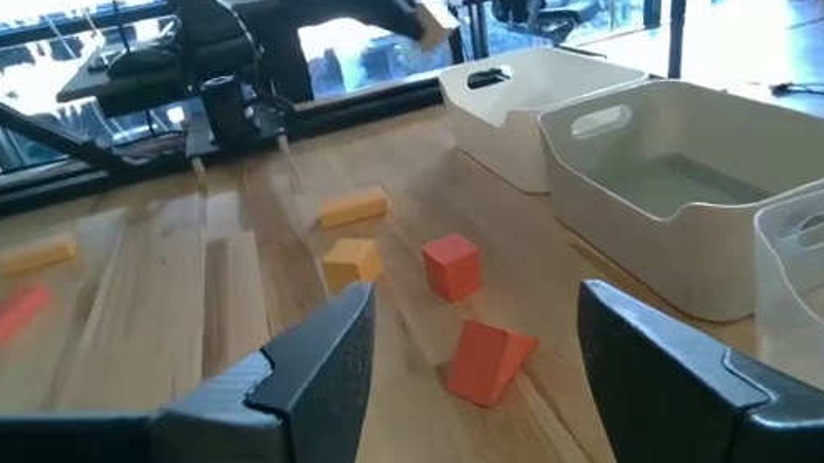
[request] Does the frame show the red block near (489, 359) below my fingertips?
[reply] yes
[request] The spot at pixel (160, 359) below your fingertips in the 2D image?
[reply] yes
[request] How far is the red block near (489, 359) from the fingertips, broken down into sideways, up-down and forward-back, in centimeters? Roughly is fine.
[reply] right 2, down 12 and forward 15
